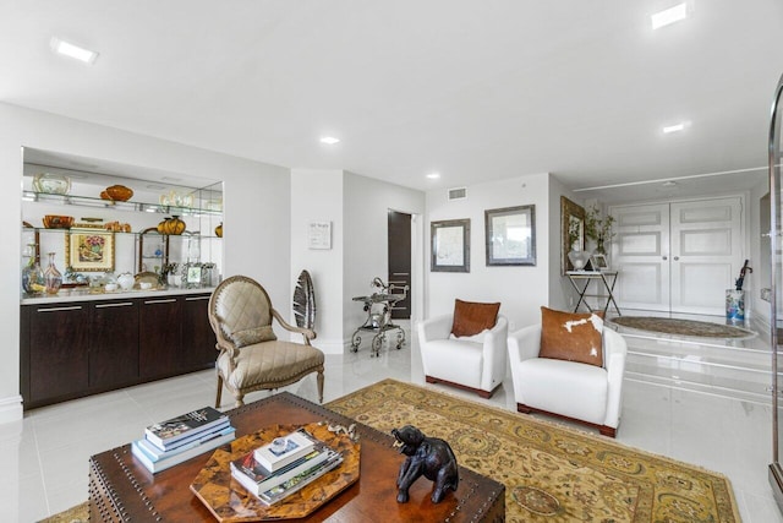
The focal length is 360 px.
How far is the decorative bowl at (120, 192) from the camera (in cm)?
369.4
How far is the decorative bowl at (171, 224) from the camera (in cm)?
405.9
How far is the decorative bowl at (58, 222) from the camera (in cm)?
327.1
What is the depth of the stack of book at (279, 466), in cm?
126.4
